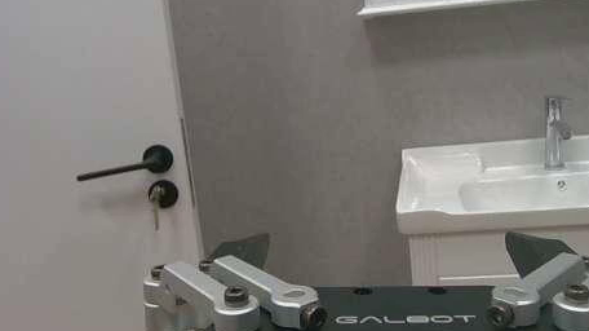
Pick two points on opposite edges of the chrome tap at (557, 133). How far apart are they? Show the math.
True size ≈ 18.8 cm
Endpoints: (557, 168), (559, 96)
Size in pixels = sqrt((559 - 557)^2 + (168 - 96)^2) = 72 px
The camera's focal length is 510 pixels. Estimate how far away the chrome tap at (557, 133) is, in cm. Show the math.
Distance = focal length * true size / size in pixels = 510 * 18.8 / 72 = 133.2 cm
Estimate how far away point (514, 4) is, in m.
1.30
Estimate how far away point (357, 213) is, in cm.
144.5
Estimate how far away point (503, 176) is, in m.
1.29
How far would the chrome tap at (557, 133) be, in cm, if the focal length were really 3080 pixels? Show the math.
Distance = focal length * true size / size in pixels = 3080 * 18.8 / 72 = 804.2 cm
